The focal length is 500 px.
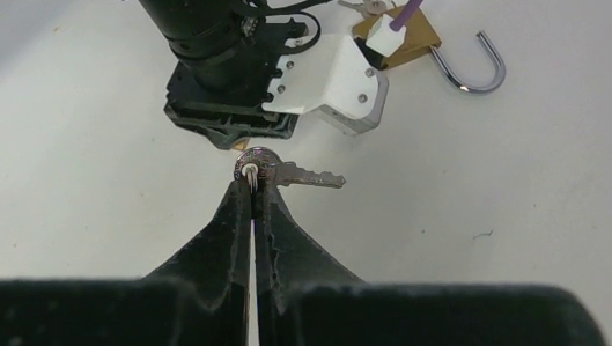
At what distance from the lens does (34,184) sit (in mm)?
448

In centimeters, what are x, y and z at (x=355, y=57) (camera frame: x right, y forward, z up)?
(3.1, 31.4, 7.3)

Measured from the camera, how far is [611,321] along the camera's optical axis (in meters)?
0.393

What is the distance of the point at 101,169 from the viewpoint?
1.473 feet

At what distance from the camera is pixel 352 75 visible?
12.30 inches

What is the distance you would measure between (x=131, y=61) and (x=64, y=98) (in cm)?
7.6

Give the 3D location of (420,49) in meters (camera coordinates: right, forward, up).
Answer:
(0.104, 0.460, 0.114)

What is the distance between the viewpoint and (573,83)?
1.495ft

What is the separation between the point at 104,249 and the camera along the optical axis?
425mm

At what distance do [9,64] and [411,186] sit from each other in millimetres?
424

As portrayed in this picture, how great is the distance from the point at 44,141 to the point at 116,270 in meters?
0.152

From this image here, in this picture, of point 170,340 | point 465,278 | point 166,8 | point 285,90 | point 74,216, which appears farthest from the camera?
point 74,216

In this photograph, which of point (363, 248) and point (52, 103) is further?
point (52, 103)

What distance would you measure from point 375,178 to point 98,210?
0.805 feet

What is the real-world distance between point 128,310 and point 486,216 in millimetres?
418

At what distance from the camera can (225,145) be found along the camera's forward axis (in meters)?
0.422

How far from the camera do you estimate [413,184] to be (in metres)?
0.432

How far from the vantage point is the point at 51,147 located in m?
0.459

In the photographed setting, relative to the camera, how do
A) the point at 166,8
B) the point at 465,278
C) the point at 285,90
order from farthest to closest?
the point at 465,278, the point at 285,90, the point at 166,8

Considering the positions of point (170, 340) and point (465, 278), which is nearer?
point (170, 340)

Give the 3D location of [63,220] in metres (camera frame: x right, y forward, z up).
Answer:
(-0.218, 0.434, -0.043)

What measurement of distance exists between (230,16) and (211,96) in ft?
0.215

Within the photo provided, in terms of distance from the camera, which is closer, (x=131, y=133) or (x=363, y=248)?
(x=363, y=248)
